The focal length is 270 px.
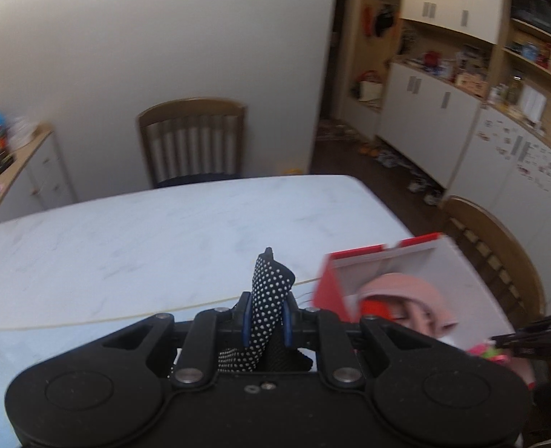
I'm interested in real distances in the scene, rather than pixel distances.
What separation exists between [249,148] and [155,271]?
94.8 cm

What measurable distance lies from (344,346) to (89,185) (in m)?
1.280

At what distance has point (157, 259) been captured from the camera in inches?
15.23

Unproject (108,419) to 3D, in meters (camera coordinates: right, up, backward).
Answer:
(-0.035, -0.040, -0.036)

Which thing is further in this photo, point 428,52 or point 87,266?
point 428,52

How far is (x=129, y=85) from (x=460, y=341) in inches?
47.65

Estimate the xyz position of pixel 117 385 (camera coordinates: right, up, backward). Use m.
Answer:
(-0.038, -0.038, -0.047)

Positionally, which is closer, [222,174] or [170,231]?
[170,231]

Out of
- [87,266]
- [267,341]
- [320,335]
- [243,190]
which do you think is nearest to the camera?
[320,335]

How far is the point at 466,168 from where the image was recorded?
4.811ft

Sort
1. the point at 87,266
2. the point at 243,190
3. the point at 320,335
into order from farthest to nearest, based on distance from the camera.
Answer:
the point at 243,190 → the point at 87,266 → the point at 320,335

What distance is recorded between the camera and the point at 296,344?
9.6cm

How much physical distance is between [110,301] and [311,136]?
1190 millimetres

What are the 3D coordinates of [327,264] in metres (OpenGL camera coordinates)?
(0.057, -0.045, -0.291)

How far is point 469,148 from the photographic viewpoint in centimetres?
141.2

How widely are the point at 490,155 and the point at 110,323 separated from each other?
196.1cm

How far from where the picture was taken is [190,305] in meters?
0.336

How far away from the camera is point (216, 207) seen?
0.492m

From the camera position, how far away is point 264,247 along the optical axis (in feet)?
1.401

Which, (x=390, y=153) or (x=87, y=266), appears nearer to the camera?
(x=87, y=266)

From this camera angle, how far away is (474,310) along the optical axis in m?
0.275

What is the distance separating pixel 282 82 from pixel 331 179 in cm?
69.3

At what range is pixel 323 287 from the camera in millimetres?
299
